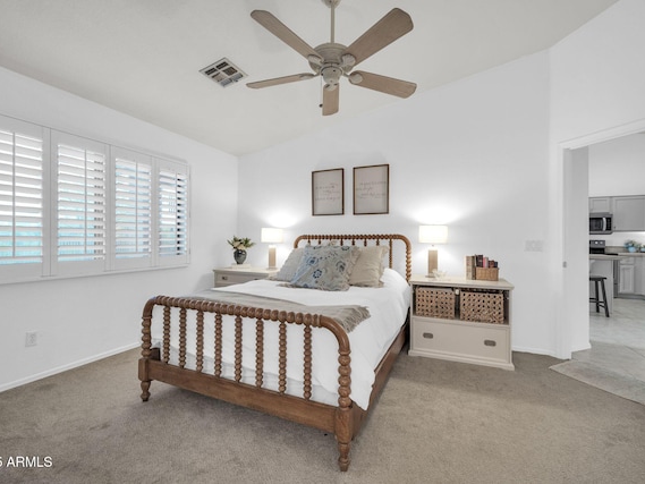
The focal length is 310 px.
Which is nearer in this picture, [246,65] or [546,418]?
[546,418]

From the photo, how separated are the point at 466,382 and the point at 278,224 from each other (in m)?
3.12

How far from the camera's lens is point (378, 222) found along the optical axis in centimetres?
395

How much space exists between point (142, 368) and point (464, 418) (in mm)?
2305

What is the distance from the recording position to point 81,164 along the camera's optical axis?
2.94 metres

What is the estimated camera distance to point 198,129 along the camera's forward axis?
387 cm

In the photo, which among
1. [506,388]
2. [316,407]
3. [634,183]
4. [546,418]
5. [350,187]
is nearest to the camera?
[316,407]

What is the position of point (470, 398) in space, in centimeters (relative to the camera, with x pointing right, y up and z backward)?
(114, -119, -232)

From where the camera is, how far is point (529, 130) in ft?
10.6

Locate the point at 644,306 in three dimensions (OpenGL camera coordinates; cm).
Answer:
(555, -111, -513)

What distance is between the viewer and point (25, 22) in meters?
2.09

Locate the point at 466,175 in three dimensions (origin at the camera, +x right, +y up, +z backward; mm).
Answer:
(1667, 772, -3507)

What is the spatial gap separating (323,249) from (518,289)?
7.12 ft

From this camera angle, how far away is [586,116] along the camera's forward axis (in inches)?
110

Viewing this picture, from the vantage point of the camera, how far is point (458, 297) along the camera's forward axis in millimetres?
3330

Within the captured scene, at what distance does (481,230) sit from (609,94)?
1592 millimetres

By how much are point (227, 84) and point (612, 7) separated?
3.45 meters

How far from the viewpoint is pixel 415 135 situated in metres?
3.75

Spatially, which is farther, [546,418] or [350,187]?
[350,187]

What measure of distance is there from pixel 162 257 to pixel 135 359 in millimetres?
1151

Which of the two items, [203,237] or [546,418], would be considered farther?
[203,237]

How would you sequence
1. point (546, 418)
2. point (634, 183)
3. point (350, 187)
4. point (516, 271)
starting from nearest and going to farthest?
point (546, 418), point (516, 271), point (350, 187), point (634, 183)

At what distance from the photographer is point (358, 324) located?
1923 millimetres
